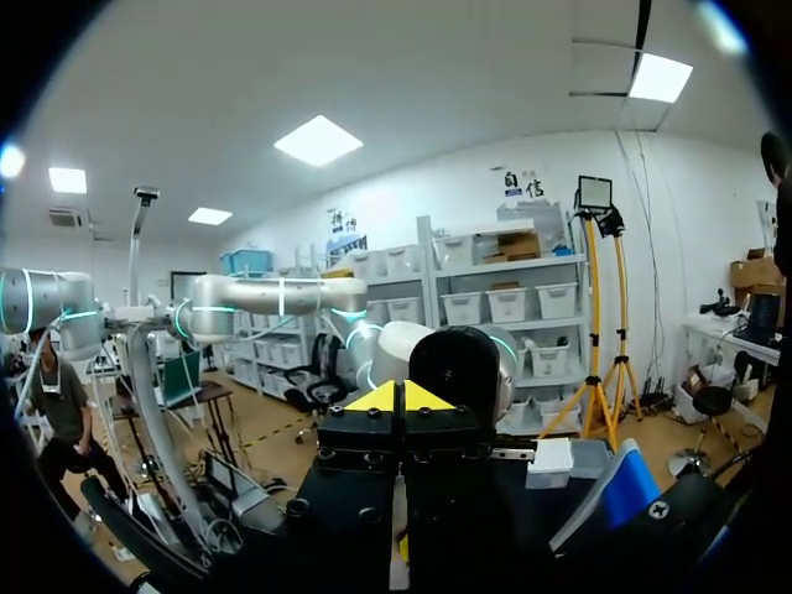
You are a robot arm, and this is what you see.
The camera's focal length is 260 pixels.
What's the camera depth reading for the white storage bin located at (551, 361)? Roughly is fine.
1516 millimetres
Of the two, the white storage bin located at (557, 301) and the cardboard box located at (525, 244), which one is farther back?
The cardboard box
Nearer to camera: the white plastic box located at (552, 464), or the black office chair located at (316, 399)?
The white plastic box
